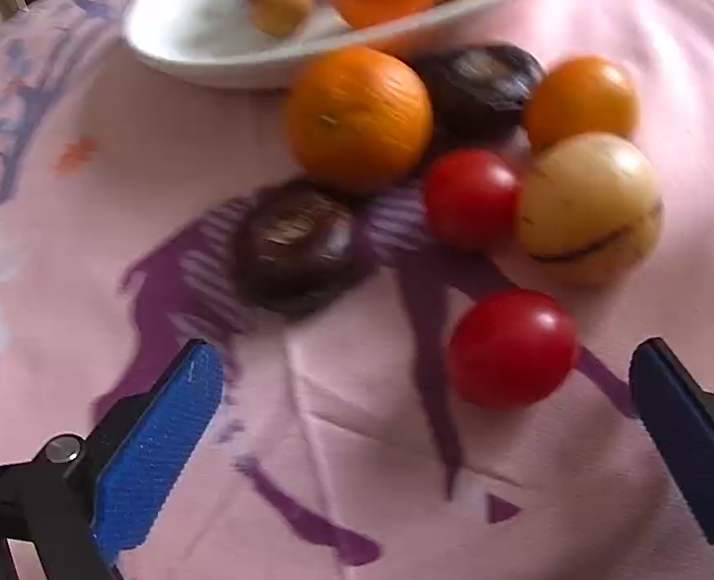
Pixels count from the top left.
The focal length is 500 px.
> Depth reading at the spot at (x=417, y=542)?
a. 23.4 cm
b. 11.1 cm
b. 11.1 cm
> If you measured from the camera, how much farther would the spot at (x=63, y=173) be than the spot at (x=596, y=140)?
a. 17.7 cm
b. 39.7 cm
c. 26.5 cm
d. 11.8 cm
d. 11.8 cm
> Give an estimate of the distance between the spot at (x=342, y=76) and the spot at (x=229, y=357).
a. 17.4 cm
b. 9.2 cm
b. 9.2 cm
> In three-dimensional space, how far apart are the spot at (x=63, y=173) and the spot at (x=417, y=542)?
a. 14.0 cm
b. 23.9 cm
b. 23.9 cm
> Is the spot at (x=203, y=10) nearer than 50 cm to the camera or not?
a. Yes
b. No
a. Yes
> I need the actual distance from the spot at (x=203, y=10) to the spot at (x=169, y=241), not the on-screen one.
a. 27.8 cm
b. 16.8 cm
b. 16.8 cm
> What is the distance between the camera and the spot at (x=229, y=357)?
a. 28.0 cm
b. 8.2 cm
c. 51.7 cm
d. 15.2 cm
d. 15.2 cm
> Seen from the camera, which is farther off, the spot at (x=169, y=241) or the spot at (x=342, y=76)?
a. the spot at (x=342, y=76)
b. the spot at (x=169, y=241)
b. the spot at (x=169, y=241)
